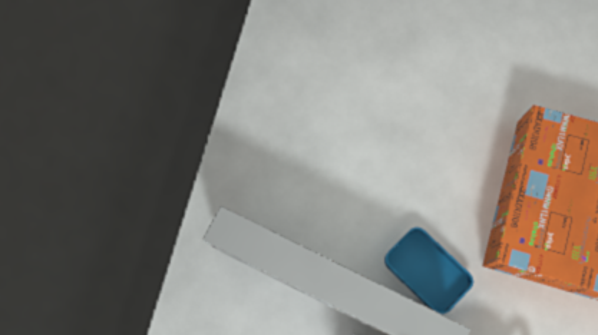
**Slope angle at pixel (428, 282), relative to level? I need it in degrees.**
0

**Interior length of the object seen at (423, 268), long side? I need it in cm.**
7.9

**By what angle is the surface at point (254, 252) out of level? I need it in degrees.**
0

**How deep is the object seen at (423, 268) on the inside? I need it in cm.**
1.6

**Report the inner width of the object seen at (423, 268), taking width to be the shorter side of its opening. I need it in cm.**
4.8

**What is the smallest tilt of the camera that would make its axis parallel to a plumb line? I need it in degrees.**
15

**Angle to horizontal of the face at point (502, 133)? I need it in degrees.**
0

